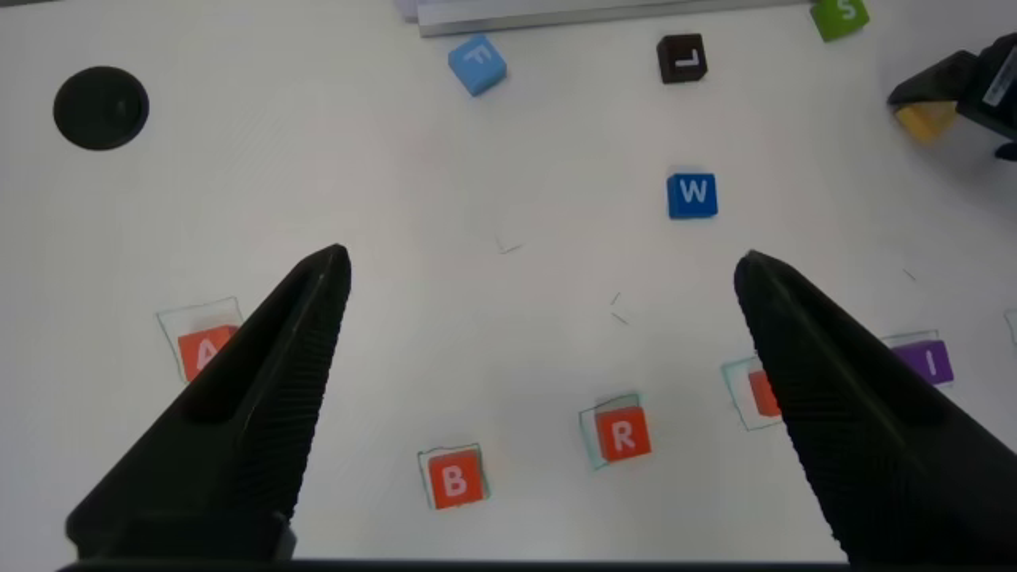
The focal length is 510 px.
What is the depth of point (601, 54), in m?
0.38
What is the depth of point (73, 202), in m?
0.33
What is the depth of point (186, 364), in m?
0.31
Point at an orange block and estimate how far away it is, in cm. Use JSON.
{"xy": [623, 431], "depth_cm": 33.0}
